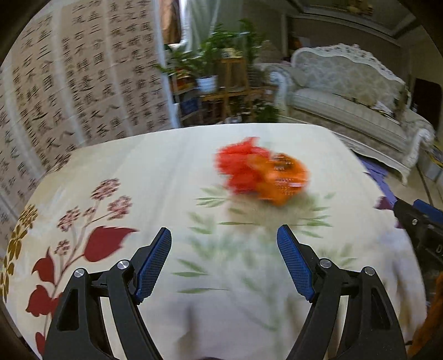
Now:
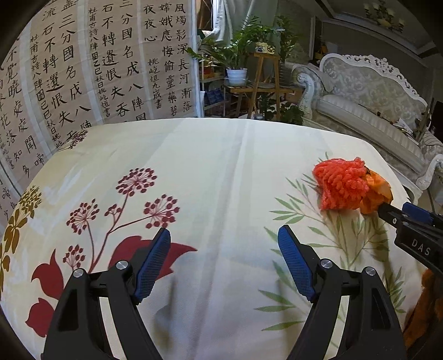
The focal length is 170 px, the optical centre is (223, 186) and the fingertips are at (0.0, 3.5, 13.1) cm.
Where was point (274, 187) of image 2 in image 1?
[204, 180]
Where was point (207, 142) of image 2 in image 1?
[158, 152]
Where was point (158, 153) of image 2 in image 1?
[122, 166]
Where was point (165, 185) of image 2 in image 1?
[124, 189]
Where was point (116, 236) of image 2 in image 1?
[89, 228]
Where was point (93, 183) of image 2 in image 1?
[75, 195]
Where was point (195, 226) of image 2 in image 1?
[141, 215]
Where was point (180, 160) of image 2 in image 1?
[137, 169]
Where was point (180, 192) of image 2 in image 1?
[135, 192]
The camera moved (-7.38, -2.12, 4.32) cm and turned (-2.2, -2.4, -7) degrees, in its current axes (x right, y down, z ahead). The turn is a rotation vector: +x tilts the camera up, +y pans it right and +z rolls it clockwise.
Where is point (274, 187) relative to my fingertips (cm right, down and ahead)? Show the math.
Same point in image 1: (204, 180)
Lens distortion: small
With the camera's turn undone = (204, 180) rotated by (2.2, 2.4, 7) degrees = (212, 172)
Parallax in x = 212 - 274 = -62 px
Pixels from centre = 212 - 223 = -11 px
Depth = (focal length * move right - pixels from centre * move ahead) / parallax = (170 * (-7.38) - (-11) * 4.32) / (-62) = (-1254.6 - (-47.52)) / (-62) = -1207.08 / (-62) = 19.5 cm
Right of the camera = (x - centre x) * depth / focal length = (274 - 223) * 19.5 / 170 = 5.8 cm
Down from the camera = (y - centre y) * depth / focal length = (187 - 186) * 19.5 / 170 = 0.1 cm
From the fingertips = (right, down, depth) - fingertips = (5.8, 0.1, 19.5) - (0.0, 3.5, 13.1) = (5.8, -3.4, 6.4) cm
Between the fingers? no
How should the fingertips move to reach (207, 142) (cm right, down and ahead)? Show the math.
Same point in image 1: (158, 152)
Lens distortion: too large to triangulate
Depth ~ 25.7 cm
Right of the camera ~ -2.5 cm
Down from the camera ~ -6.8 cm
From the fingertips = (right, down, depth) - fingertips = (-2.5, -6.8, 25.7) - (0.0, 3.5, 13.1) = (-2.5, -10.3, 12.6) cm
Between the fingers? no
